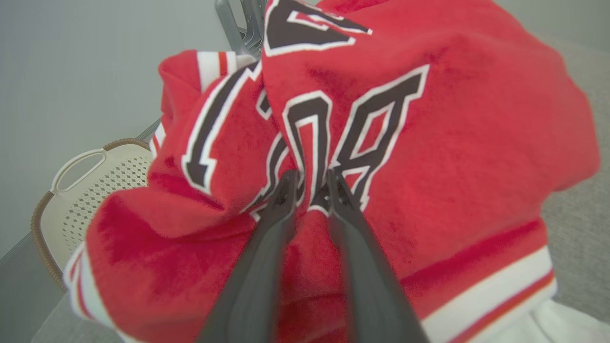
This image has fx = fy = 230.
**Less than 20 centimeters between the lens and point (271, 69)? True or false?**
True.

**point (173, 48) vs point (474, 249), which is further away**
Point (173, 48).

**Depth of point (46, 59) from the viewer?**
About 36.4 centimeters.

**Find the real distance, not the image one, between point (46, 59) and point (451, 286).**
About 60.5 centimeters.

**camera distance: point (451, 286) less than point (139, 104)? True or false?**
True.

